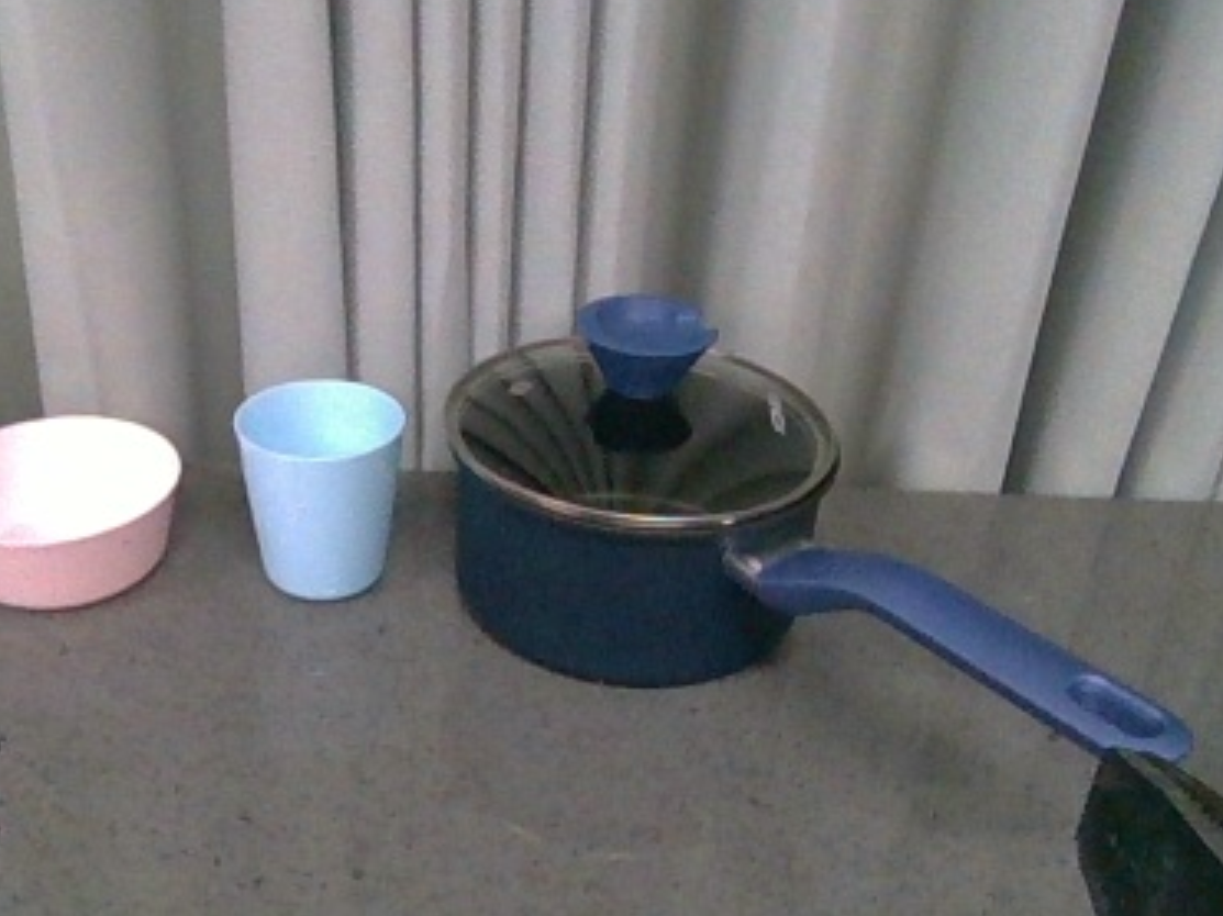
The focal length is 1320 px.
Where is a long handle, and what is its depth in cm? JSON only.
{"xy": [977, 647], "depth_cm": 41.1}
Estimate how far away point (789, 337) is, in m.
0.66
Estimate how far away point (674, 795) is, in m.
0.49
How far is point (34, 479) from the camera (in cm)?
66.6
